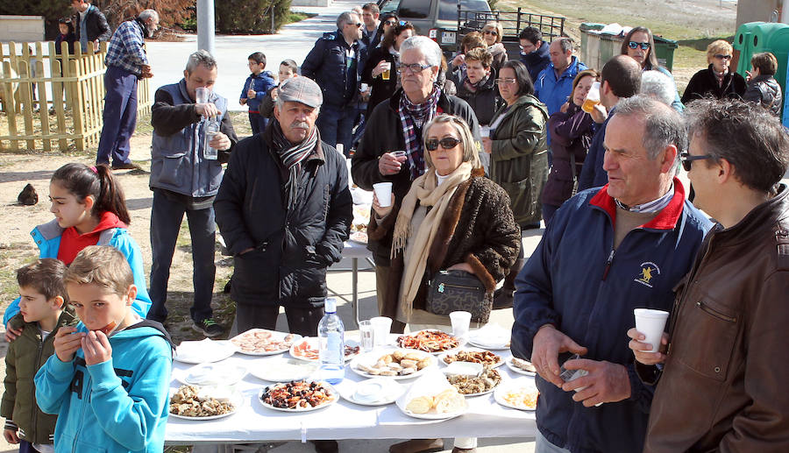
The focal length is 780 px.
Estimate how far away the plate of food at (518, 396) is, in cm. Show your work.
Edge pixels: (492, 393), (538, 393)
Actual size ≈ 20.4 cm
Size in pixels = 538 - 492 = 46 px
Depth = focal length · actual size / size in pixels = 780 · 20.4 / 46 = 345.9 cm
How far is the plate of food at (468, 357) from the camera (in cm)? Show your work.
Edge pixels: (442, 356), (503, 360)
Actual size ≈ 30.1 cm
Size in pixels = √((503 - 442)² + (360 - 356)²) = 61 px
Depth = focal length · actual size / size in pixels = 780 · 30.1 / 61 = 384.9 cm
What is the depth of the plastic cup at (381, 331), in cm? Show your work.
Edge pixels: (381, 316), (381, 346)
Actual size ≈ 15.1 cm
Size in pixels = 346 - 316 = 30 px
Depth = focal length · actual size / size in pixels = 780 · 15.1 / 30 = 392.6 cm
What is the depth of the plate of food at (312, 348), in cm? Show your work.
Edge pixels: (290, 348), (360, 351)
Actual size ≈ 35.3 cm
Size in pixels = √((360 - 290)² + (351 - 348)²) = 70 px
Depth = focal length · actual size / size in pixels = 780 · 35.3 / 70 = 393.3 cm
